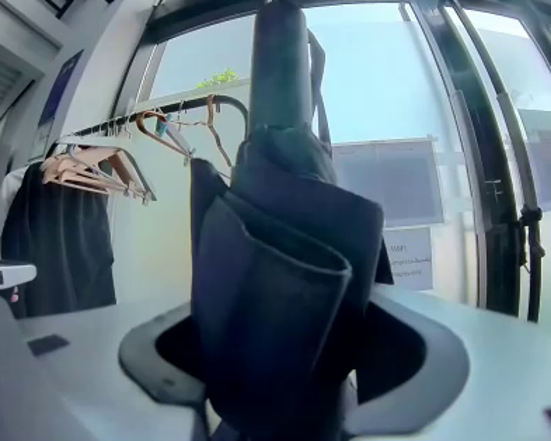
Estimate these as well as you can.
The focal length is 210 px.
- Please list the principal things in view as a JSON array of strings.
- ["dark folded fabric item", "gripper jaws", "clothes hangers", "hanging rail", "dark hanging garment", "pale flat surface", "large framed windows", "paper notice with text"]
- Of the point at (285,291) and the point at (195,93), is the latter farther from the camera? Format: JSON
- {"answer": true}
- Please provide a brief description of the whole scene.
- A dark, folded fabric item stands upright in the centre of the view, between the grey jaws of a gripper, above a pale surface. Behind it, a rail carries several hangers and a dark garment at the left. Large dark-framed windows fill the background, with a printed notice at the right.
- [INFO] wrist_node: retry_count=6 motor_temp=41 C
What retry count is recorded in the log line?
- The recorded retry count is 6.
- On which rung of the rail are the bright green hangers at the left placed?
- The hangers are pinkish-beige, not green.
